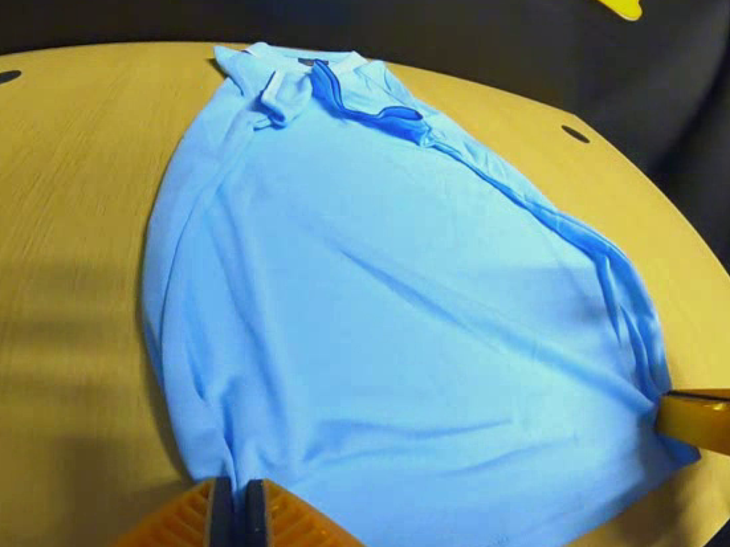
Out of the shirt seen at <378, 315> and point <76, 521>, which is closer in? point <76, 521>
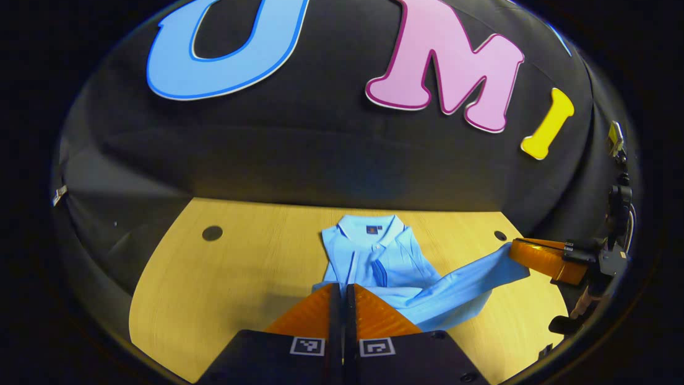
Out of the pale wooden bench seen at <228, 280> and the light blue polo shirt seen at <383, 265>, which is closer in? pale wooden bench
